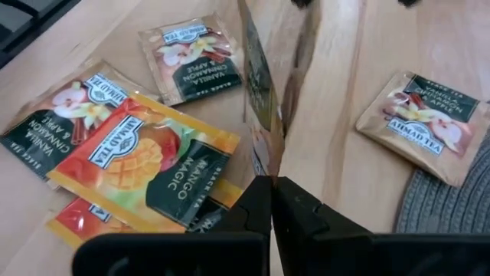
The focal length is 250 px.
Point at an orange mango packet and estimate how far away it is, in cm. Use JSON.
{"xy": [143, 169], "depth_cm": 12.5}
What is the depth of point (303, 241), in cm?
6.5
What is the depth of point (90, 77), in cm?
16.3
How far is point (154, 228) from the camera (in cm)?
11.2
